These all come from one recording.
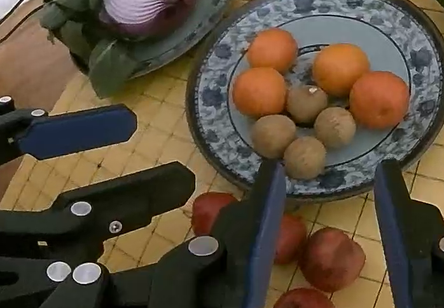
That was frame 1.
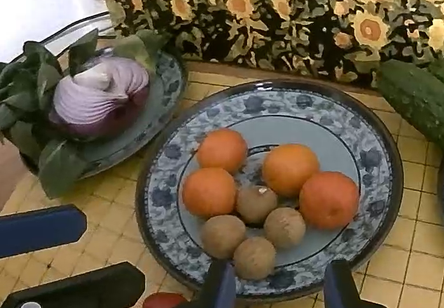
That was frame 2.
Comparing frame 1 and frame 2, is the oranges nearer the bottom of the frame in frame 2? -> yes
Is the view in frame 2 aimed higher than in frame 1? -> yes
